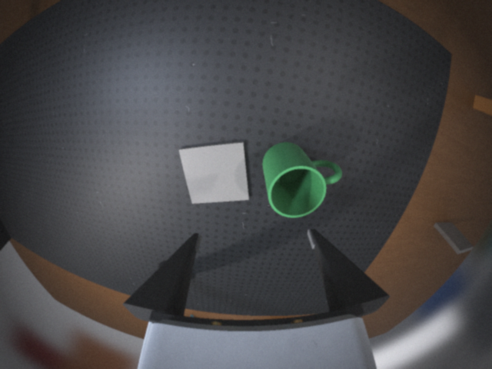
To be level with the tile, the gripper must still advance 6.8 inches.
The Euclidean distance from the gripper fingertips to the mug is 7.4 inches.
Looking down the gripper's axis, the fingertips are behind the spot at pixel (135, 144) by 7.1 inches.
Ignoring sideways offset, the spot at pixel (372, 57) is ahead of the fingertips along the gripper's axis by 7.3 inches.
The arm's lateral step to align the jaws with the tile is 2.2 inches left.
The along-axis distance from the fingertips to the spot at pixel (56, 90) works out to 7.1 inches.
You point straight at the spot at pixel (372, 57) after moving 7.4 inches right and 6.5 inches up.
